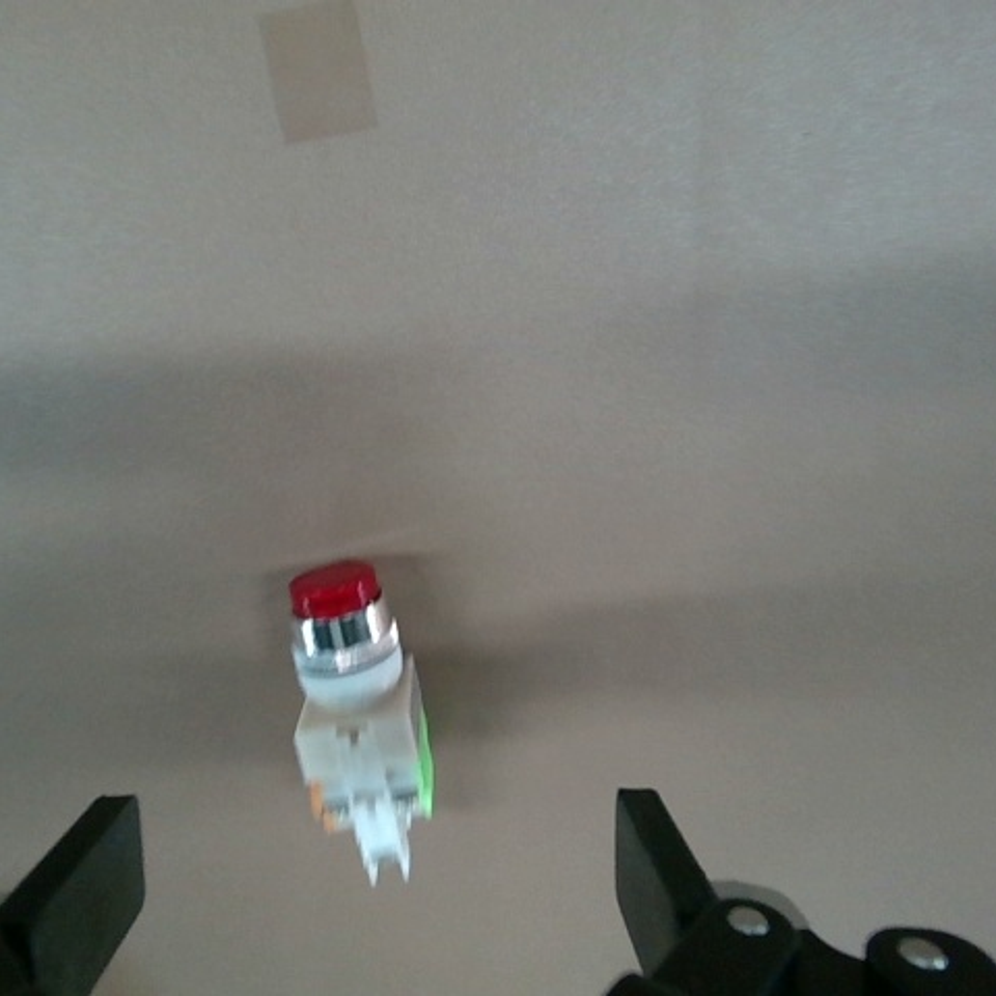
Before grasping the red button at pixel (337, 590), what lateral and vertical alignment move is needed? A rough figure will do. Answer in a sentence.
The horizontal and vertical correction to target the red button at pixel (337, 590) is 1 cm to the left and 4 cm up.
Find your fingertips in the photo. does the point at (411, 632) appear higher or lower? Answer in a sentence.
In the photo, the point at (411, 632) appears higher than the fingertips.
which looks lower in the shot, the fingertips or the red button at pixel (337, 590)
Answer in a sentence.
The fingertips are lower in the shot.
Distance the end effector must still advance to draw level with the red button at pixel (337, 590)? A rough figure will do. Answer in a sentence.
The forward distance from the fingertips along the approach axis to the red button at pixel (337, 590) is 4 cm.
